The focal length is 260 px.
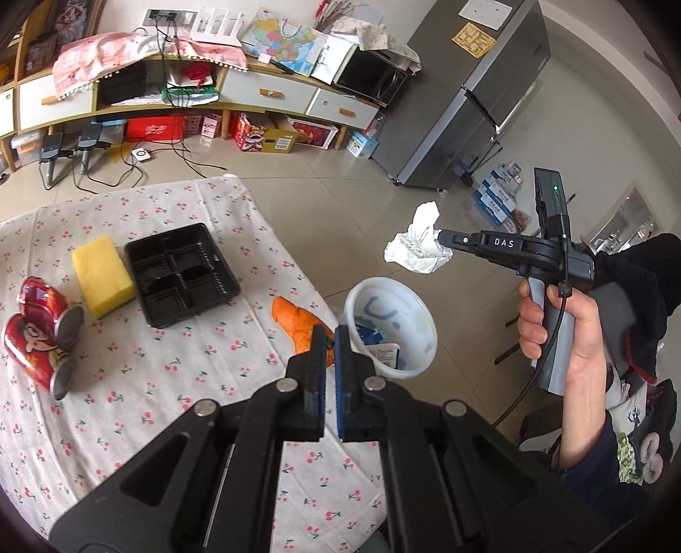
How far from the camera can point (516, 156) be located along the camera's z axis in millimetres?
2574

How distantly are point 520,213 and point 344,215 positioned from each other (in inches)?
113.48

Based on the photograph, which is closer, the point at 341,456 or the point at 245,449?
the point at 245,449

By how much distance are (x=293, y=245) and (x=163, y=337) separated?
65.9 centimetres

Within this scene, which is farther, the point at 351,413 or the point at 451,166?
the point at 451,166

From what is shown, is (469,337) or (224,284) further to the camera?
(469,337)

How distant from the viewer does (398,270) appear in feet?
3.477

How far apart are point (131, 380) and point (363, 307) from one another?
1.436 feet

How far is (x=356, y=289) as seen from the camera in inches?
16.92

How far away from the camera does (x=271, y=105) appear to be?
1.029 m

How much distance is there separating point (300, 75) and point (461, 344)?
146.2cm

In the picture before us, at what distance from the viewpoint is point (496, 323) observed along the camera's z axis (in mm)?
1204

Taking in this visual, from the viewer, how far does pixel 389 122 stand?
1517mm

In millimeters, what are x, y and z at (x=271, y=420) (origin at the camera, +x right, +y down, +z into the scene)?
(-16, 42, 61)

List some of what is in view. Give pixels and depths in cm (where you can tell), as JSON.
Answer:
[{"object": "white bin", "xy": [389, 327], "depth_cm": 53.9}, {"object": "fridge", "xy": [476, 93], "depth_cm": 110.9}, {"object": "orange peel", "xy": [293, 319]}, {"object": "black compartment tray", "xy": [180, 275], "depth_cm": 26.0}, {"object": "paper", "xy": [419, 249], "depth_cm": 28.8}, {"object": "yellow sponge", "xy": [101, 277]}]

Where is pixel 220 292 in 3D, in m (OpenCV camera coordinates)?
(-0.131, 0.030, 0.295)

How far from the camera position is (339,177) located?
133.9 centimetres

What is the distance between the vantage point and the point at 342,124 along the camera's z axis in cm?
137.3
